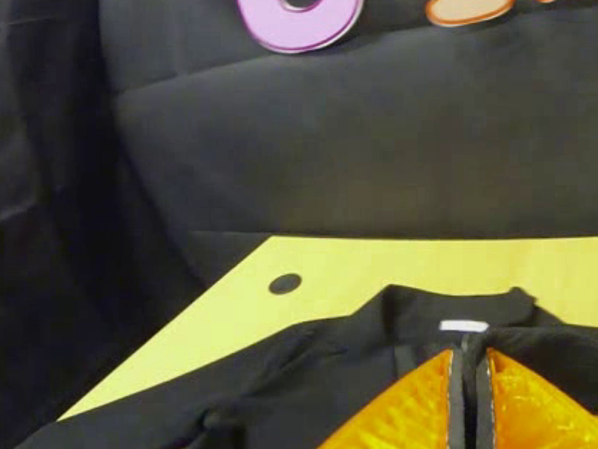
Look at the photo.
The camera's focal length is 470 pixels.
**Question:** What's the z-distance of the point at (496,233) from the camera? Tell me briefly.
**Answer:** About 28.3 in from the camera.

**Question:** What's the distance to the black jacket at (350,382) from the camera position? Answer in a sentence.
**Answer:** The depth is 19.3 in.

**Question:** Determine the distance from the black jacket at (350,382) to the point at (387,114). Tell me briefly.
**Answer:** Around 18.3 in, point to point.

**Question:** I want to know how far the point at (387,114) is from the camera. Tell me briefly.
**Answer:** Estimated at 28.4 in.

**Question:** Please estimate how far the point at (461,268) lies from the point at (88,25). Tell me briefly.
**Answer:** Somewhere around 42.4 in.

